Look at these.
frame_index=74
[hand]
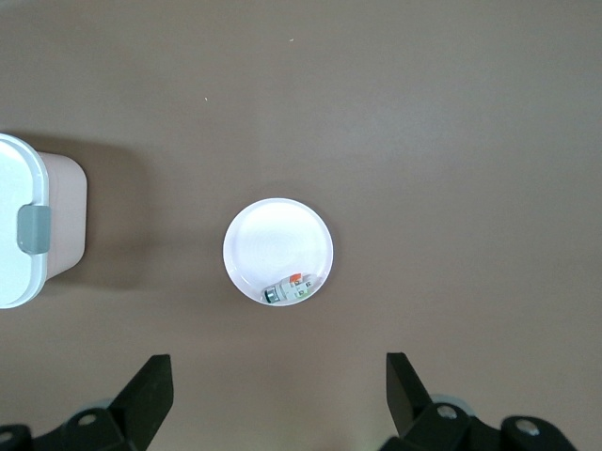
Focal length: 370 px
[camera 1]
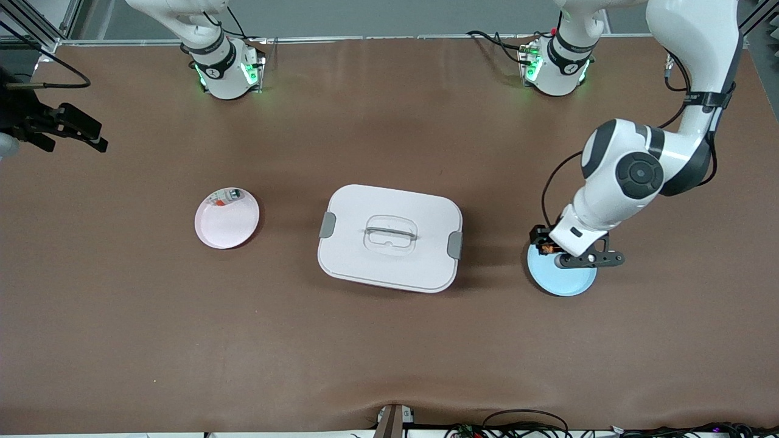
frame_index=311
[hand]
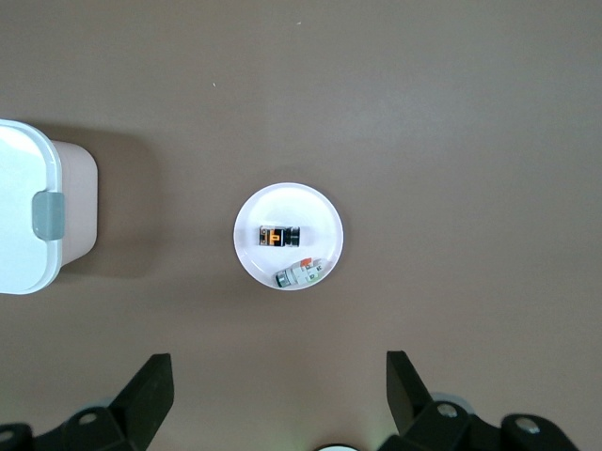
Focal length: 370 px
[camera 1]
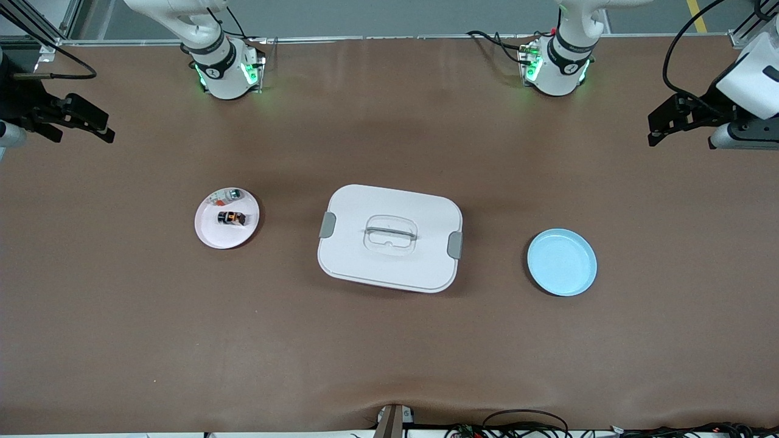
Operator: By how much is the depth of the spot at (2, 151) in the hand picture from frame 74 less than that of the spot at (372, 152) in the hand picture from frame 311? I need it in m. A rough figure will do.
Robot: 0.14 metres.
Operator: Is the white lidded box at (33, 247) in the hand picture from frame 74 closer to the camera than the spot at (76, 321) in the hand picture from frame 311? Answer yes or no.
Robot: Yes.
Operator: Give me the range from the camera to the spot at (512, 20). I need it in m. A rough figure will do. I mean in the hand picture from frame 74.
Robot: 0.56 metres.
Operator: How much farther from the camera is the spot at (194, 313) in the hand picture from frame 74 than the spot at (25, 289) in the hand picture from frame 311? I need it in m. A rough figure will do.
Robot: 0.14 metres.
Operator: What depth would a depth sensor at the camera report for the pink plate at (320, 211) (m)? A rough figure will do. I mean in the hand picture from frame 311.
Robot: 0.61 metres.
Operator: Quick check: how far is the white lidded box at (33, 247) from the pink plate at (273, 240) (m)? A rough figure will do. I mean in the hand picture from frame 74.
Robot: 0.34 metres.
